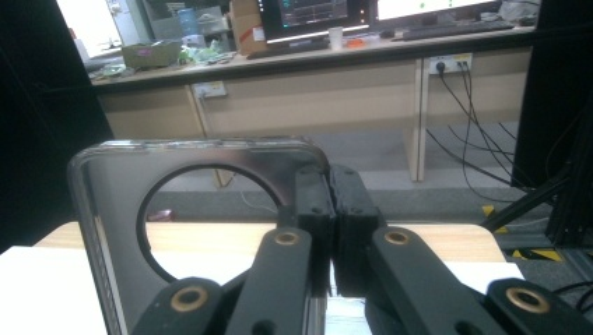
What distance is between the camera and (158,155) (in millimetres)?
128

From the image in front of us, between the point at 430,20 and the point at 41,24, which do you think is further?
the point at 430,20

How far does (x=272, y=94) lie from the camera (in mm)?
1612

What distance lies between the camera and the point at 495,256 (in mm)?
383

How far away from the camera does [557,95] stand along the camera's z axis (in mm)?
1038

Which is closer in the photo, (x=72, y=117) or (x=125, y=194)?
(x=125, y=194)

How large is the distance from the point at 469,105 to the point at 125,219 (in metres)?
1.55

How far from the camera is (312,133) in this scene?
1702 mm

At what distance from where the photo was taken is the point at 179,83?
154.8 cm

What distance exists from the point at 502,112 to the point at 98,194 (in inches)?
63.67

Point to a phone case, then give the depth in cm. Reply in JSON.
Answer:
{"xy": [119, 203], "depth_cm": 13.5}

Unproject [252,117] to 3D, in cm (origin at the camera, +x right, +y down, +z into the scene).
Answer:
(-24.3, -28.7, 170.1)

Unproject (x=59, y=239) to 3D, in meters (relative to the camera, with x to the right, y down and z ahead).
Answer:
(-0.453, 0.135, 0.577)

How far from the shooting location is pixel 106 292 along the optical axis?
15.0 cm

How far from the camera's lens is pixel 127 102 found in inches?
70.65

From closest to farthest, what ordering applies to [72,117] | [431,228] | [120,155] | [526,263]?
[120,155]
[431,228]
[526,263]
[72,117]

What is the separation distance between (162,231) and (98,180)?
46.4cm

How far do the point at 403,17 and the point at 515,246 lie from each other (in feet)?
3.98
